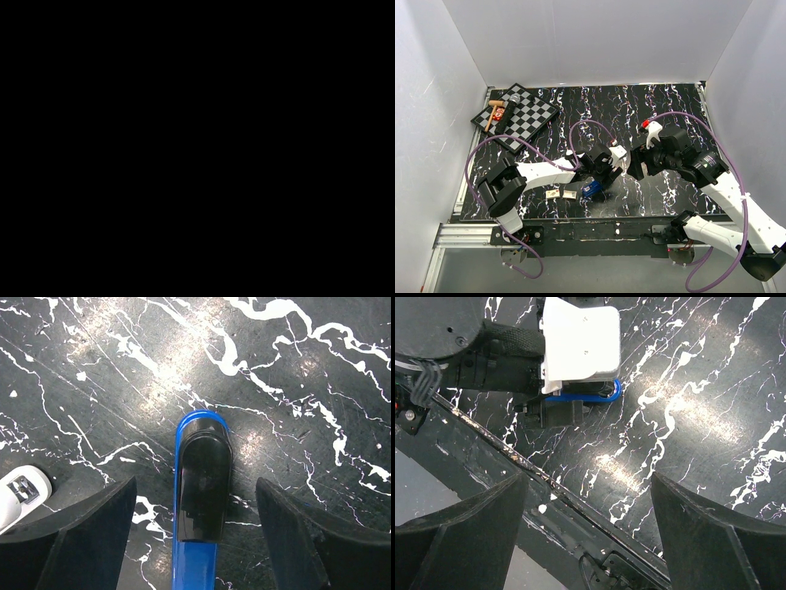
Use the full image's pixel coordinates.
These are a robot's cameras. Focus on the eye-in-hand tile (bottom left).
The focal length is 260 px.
Right now, the stapler located at x=202, y=509 is 2cm from the gripper tips.
